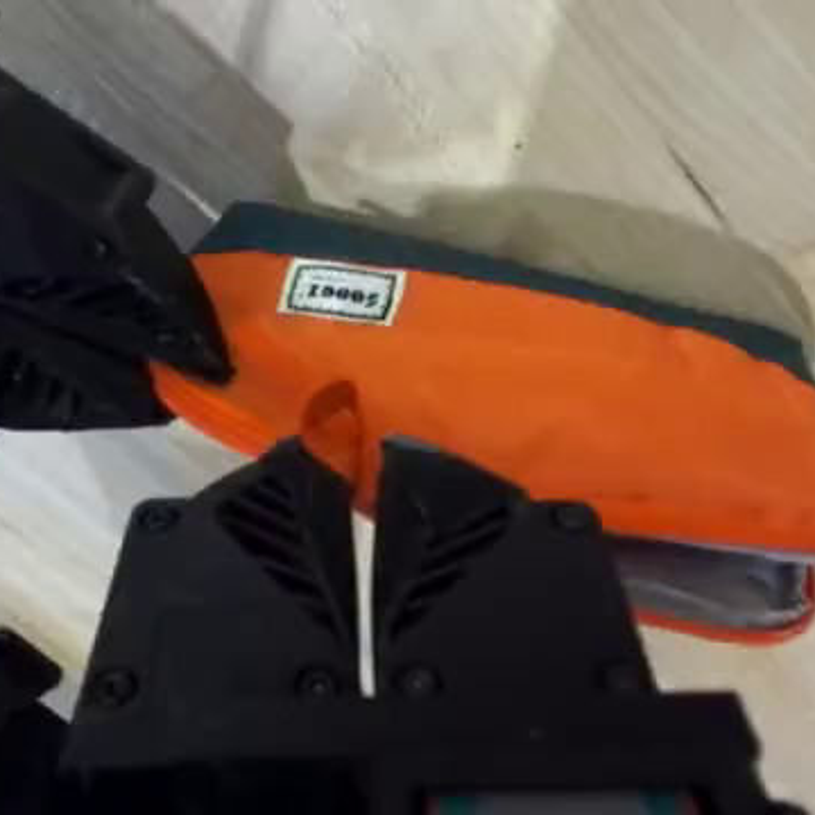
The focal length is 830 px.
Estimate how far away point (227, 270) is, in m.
0.264
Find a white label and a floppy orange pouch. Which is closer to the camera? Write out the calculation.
White label: at (331, 290), depth ≈ 25.7 cm
Floppy orange pouch: at (637, 404), depth ≈ 22.1 cm
Compare the depths: 22.1 < 25.7
Closer: floppy orange pouch
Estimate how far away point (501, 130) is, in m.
0.265
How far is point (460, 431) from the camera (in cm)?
21.4
